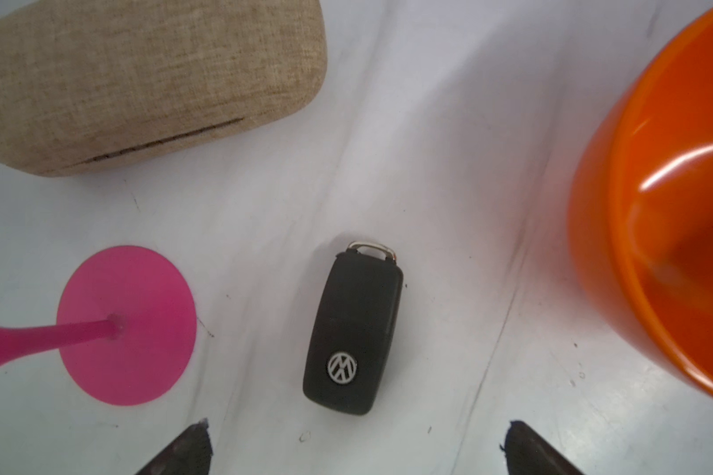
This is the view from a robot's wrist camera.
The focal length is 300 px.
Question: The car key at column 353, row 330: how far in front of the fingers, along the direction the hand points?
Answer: 1.4 in

